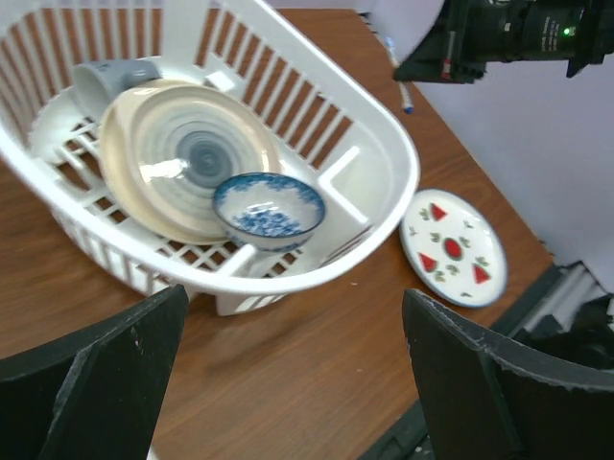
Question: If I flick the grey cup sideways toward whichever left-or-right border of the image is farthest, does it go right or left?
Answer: Right

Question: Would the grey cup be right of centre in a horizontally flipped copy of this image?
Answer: Yes

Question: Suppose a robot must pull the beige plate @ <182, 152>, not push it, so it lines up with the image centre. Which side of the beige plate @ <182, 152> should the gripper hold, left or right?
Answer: Right

